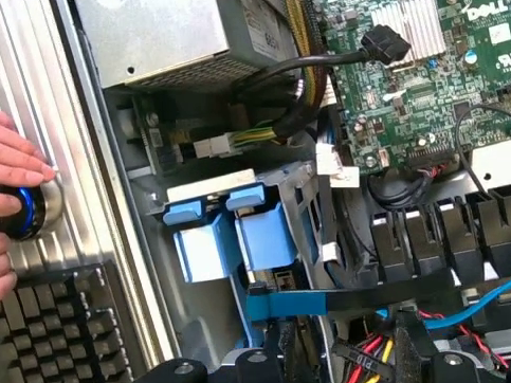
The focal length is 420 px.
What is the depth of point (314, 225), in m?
0.240
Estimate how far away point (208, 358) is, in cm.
23.1
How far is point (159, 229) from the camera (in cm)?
20.5
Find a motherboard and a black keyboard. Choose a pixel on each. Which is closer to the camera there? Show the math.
Motherboard: at (499, 8), depth ≈ 28.8 cm
Black keyboard: at (62, 328), depth ≈ 36.9 cm
Depths: 28.8 < 36.9
Answer: motherboard
